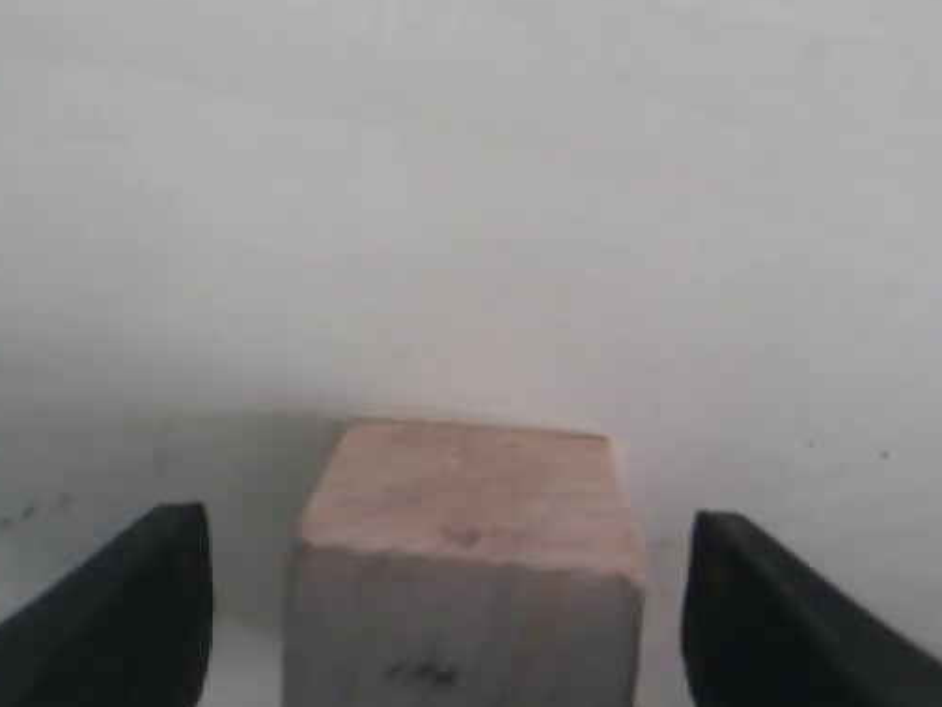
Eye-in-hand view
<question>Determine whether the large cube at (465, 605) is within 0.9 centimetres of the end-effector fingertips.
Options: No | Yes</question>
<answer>No</answer>
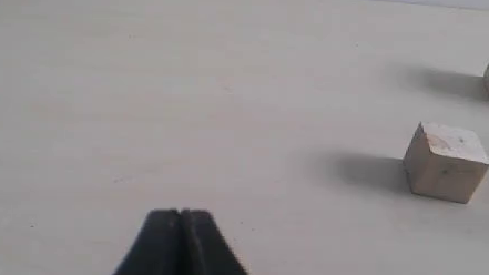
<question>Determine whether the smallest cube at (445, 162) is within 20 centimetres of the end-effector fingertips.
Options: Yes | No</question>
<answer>No</answer>
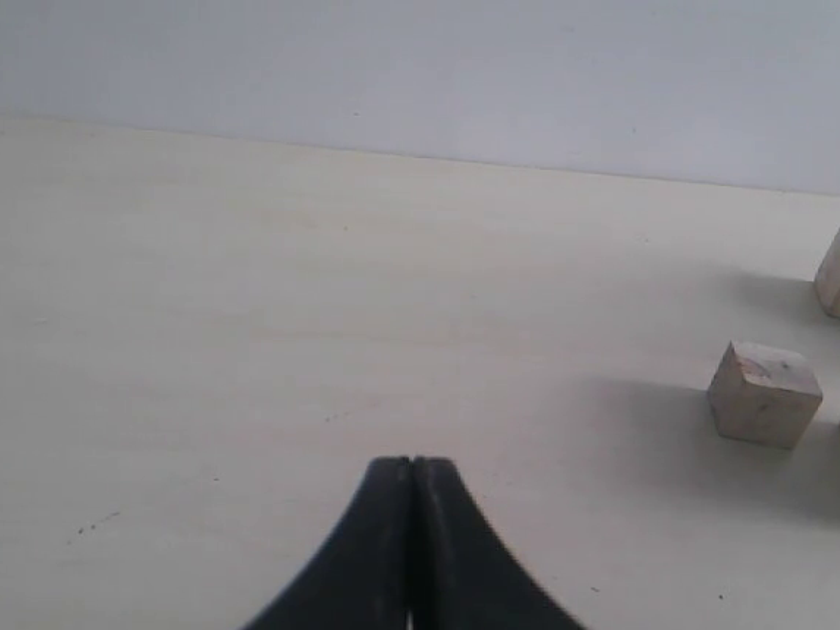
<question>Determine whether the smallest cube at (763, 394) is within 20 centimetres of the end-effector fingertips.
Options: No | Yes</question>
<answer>No</answer>
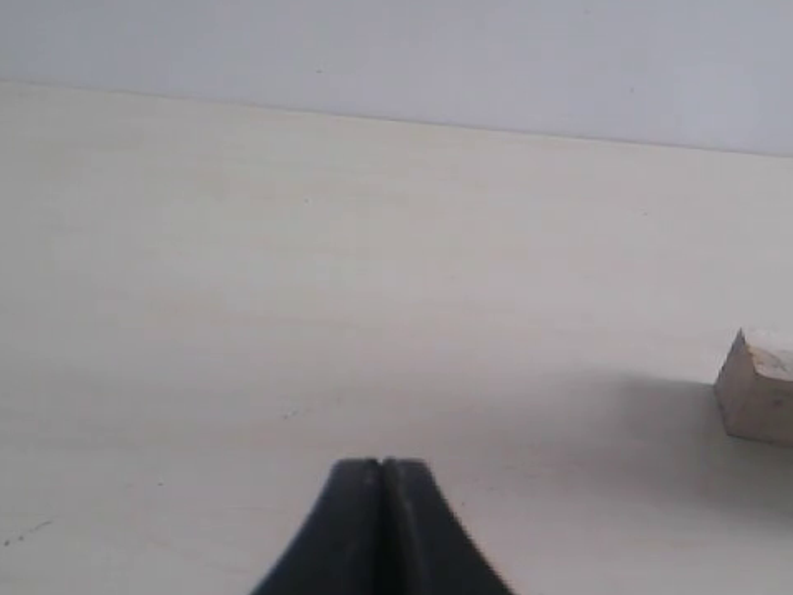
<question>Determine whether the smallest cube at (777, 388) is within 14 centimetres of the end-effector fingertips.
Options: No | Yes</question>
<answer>No</answer>
